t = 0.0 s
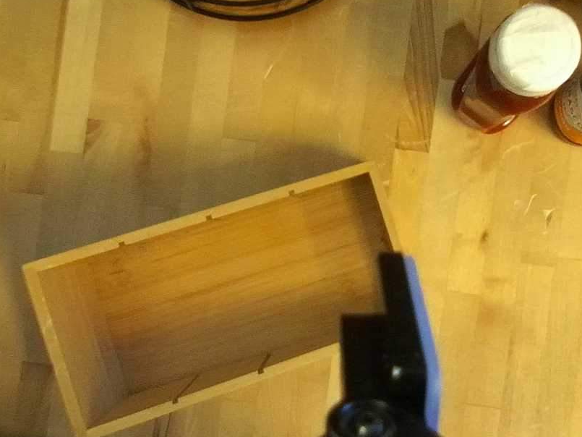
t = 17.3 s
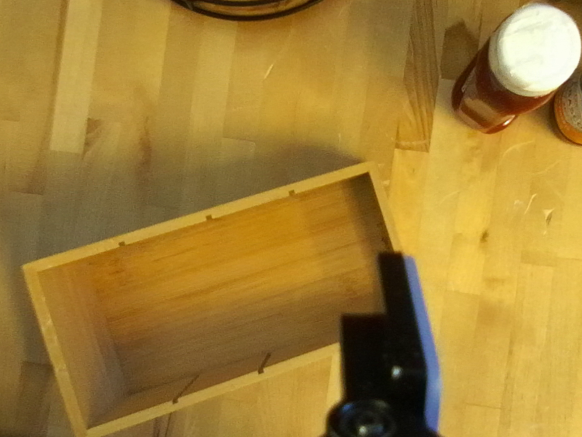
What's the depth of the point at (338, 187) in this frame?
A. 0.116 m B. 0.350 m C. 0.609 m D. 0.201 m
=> C
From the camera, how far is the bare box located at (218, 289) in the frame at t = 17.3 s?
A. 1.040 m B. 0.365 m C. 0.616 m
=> C
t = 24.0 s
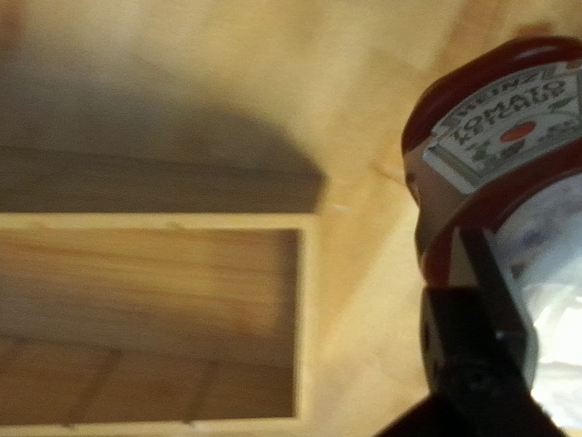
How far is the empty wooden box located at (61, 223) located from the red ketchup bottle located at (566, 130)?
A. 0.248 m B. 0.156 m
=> A
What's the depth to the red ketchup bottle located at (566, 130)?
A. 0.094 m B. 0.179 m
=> B
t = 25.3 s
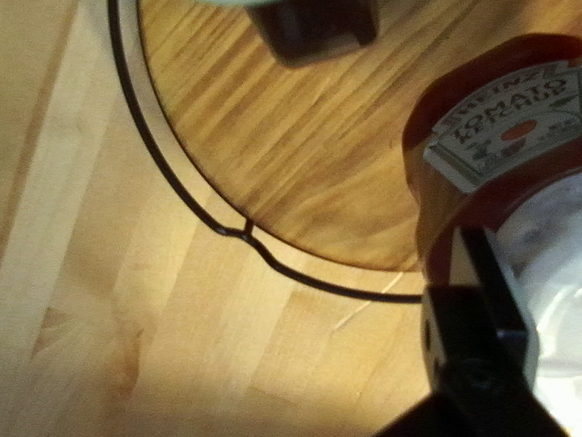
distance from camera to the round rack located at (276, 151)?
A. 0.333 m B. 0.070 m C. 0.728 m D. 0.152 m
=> A
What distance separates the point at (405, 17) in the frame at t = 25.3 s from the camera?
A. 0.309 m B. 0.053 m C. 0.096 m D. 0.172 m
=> A
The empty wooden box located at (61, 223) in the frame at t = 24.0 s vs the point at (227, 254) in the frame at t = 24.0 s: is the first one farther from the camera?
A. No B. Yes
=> A
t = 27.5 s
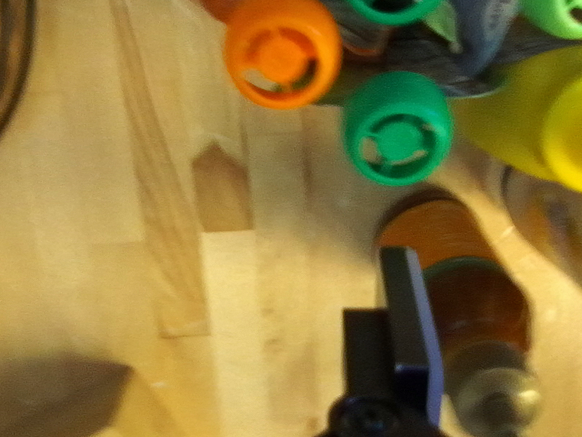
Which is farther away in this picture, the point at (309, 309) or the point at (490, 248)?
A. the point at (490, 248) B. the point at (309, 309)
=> B
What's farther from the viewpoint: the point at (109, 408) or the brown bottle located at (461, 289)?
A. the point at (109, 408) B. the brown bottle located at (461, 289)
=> A
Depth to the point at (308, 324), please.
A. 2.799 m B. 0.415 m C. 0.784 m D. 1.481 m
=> B
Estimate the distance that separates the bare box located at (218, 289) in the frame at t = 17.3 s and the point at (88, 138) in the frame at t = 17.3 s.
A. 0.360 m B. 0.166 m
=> B
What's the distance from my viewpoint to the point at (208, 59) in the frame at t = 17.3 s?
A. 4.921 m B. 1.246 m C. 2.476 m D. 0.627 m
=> D
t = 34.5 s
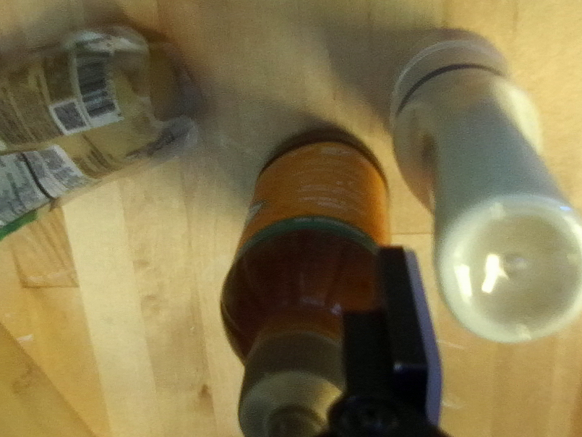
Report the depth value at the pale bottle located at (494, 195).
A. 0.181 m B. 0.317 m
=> A
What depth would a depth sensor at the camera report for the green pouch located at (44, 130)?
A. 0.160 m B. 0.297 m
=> B
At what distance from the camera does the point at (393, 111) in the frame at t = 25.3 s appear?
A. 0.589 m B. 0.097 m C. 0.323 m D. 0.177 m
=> C
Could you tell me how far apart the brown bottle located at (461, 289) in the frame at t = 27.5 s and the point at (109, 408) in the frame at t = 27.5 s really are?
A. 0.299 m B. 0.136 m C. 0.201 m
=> C
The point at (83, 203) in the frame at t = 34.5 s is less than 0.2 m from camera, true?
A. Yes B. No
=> B
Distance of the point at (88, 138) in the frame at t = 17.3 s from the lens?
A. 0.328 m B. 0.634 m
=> B
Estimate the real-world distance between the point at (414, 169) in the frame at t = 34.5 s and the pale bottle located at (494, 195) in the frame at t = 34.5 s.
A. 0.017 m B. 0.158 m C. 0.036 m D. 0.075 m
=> D
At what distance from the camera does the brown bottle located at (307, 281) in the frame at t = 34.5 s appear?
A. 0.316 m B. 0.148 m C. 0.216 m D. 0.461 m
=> C
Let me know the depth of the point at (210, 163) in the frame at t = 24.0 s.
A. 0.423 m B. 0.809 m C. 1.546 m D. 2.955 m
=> A
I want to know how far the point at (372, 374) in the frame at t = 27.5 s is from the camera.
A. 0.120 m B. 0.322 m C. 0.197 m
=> A
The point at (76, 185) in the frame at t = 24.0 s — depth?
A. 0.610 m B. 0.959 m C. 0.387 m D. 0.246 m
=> C
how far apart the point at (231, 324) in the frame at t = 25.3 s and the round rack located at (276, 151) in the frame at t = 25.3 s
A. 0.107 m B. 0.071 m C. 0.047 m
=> A
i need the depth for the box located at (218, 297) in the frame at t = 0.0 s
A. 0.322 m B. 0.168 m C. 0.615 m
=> C
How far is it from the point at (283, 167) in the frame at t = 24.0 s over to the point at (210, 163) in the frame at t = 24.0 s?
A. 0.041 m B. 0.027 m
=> A
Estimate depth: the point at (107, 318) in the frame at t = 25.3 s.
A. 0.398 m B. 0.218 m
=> A
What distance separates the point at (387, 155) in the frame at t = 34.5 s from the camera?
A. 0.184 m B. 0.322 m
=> B
